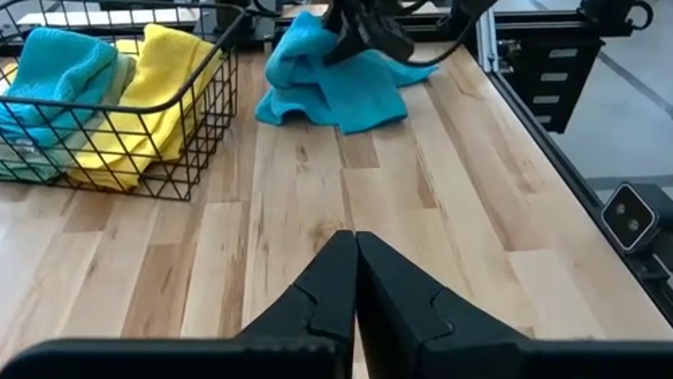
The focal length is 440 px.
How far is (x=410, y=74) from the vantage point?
23.72 inches

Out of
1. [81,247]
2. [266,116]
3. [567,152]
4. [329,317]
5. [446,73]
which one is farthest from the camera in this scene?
[567,152]

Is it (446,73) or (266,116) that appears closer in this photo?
(266,116)

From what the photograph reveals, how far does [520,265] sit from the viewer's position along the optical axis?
373 millimetres

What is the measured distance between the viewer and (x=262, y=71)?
63.5 cm

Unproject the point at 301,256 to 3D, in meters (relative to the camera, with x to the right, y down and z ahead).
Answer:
(-0.031, 0.057, 0.376)

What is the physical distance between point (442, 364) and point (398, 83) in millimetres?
575

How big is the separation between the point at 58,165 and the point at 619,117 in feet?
8.347

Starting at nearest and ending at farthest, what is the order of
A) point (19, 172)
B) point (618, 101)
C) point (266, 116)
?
point (19, 172), point (266, 116), point (618, 101)

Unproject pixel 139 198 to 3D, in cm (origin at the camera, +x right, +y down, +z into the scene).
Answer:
(-19.8, 0.9, 42.7)

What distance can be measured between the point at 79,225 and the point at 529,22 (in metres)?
0.732

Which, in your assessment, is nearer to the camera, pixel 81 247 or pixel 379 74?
pixel 81 247

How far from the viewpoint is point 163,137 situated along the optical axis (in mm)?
453

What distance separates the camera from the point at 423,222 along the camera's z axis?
0.409m

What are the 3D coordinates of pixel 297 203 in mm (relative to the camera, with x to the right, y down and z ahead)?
(-39, 14, 426)

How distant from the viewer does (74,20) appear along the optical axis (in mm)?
728

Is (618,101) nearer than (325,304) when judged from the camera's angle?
No

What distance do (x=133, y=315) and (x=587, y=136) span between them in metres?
2.282

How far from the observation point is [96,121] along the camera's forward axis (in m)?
0.443

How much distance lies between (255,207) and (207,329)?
0.433ft

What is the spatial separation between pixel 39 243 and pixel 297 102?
1.006ft

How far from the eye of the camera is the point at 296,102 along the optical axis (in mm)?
528

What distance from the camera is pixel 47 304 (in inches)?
13.15
